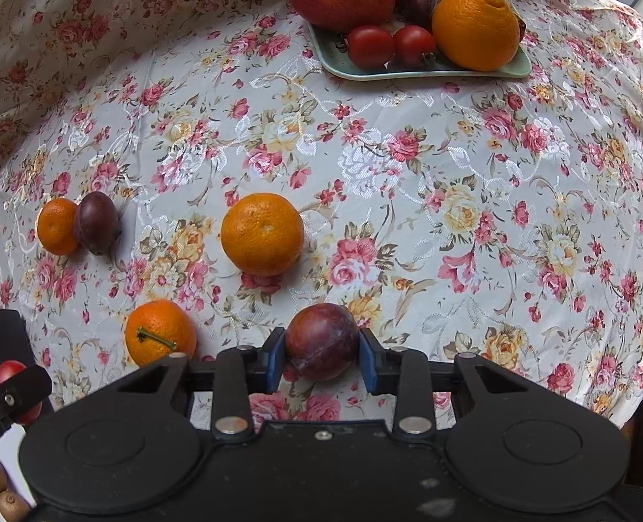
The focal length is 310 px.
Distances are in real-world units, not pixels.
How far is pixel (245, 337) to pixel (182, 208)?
8.7 cm
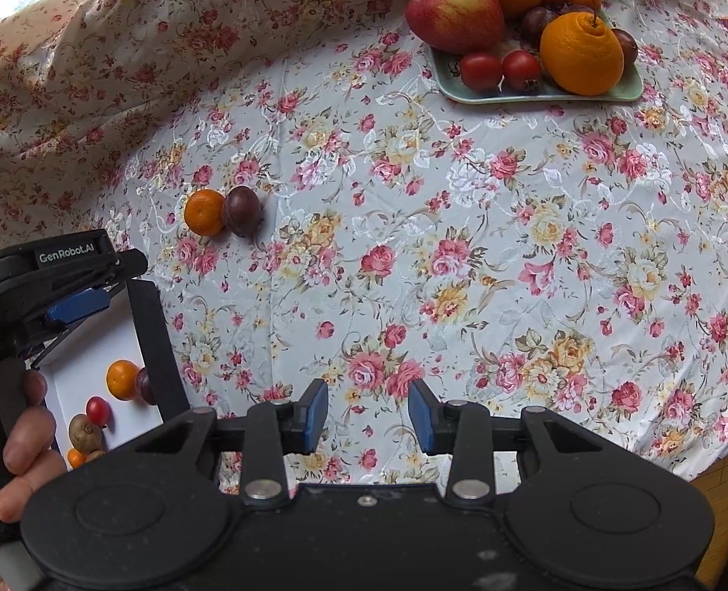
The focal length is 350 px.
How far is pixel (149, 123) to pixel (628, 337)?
52.2 cm
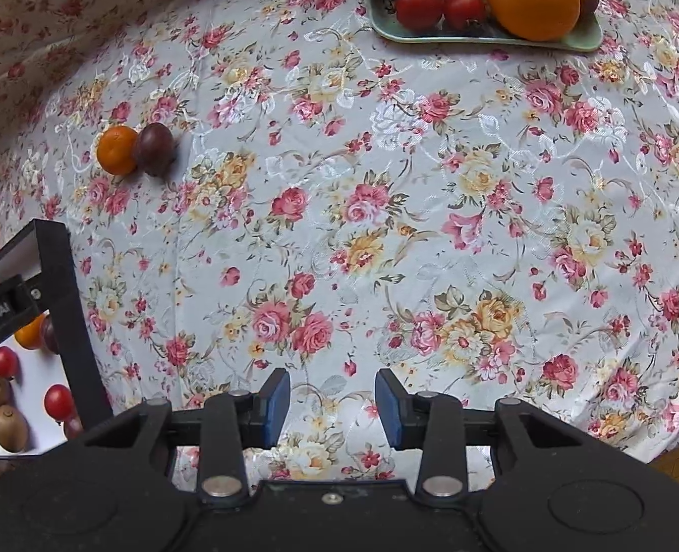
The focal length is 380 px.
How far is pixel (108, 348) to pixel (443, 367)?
26.2 cm
